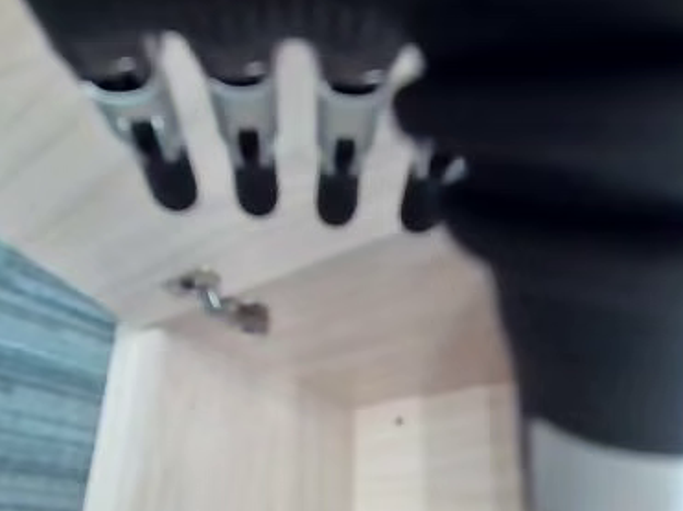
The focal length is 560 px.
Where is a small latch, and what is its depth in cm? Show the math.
Location: (249, 317)
Opposite edges: (183, 276), (268, 325)
Span in the image = √((268 - 183)² + (325 - 276)²) = 98 px
Physical span ≈ 9.2 cm
Depth = focal length × physical span / span in the image = 560 × 9.2 / 98 = 52.6 cm
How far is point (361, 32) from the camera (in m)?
0.07
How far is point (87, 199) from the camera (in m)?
0.40
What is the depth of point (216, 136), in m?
0.33
